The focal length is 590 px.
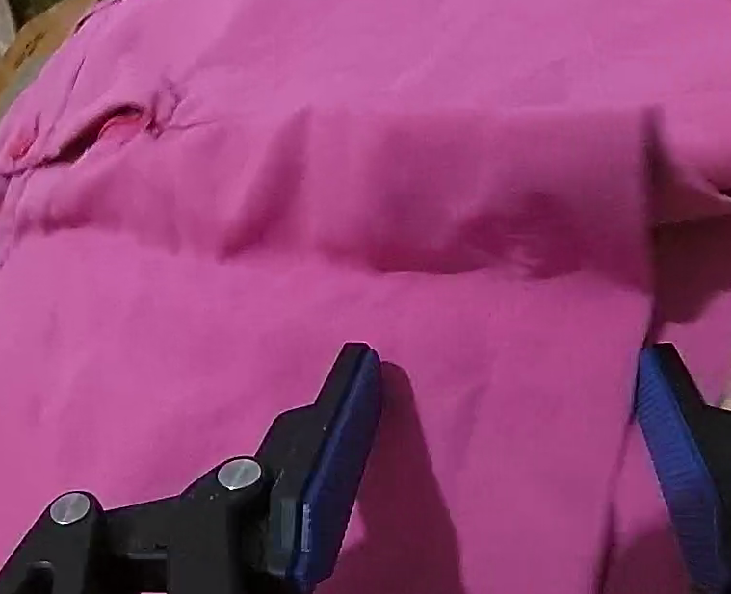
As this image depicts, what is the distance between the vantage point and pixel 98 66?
0.733ft

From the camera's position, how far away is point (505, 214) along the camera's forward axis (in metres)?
0.11

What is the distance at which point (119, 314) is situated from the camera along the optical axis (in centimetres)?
16.2

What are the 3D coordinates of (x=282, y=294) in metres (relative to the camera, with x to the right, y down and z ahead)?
(-0.020, 0.000, 0.145)

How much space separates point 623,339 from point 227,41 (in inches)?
6.18

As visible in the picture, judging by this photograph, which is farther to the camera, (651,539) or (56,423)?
(56,423)

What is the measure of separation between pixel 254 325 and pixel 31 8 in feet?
6.06

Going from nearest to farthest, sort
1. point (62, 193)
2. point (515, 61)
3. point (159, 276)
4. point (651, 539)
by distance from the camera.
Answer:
1. point (651, 539)
2. point (515, 61)
3. point (159, 276)
4. point (62, 193)

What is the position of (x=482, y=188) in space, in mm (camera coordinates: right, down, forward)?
(22, -21, 113)

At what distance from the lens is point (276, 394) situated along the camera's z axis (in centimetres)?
13.0

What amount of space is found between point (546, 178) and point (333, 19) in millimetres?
107

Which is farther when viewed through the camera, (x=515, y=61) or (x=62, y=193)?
(x=62, y=193)

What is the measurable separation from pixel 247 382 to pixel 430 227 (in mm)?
55

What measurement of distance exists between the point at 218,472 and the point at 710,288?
0.10 metres

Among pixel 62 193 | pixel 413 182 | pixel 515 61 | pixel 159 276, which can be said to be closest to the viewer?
pixel 413 182

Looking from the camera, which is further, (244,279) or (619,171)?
(244,279)

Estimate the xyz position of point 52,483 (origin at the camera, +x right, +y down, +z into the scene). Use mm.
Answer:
(-86, 51, 139)

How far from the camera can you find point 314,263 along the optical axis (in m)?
0.14

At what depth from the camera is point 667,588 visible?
0.09 m

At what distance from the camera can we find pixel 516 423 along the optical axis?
10.8 cm

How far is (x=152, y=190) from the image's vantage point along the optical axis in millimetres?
167

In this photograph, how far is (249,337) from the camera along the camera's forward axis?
142 mm
